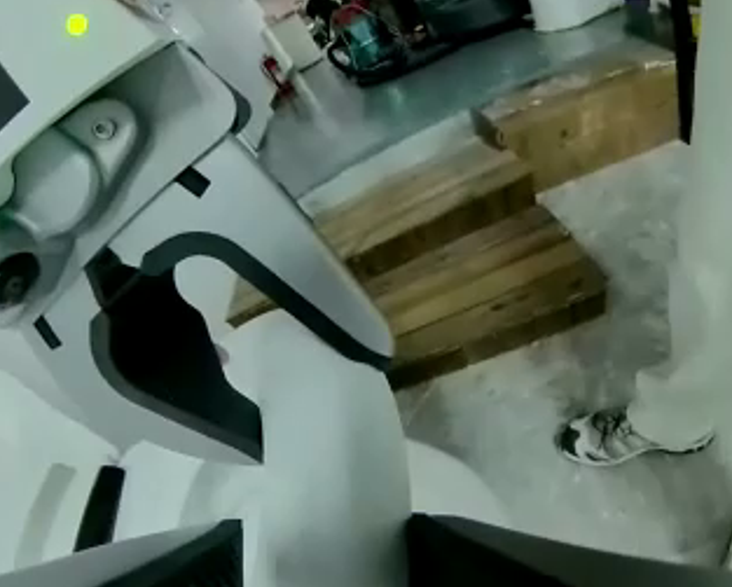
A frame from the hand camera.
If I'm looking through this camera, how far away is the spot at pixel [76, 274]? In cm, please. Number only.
8.1
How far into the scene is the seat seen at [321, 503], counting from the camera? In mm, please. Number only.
85
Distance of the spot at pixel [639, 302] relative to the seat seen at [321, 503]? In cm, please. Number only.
94.0
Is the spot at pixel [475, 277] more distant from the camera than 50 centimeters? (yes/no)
yes
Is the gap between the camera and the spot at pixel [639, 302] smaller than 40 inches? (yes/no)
yes
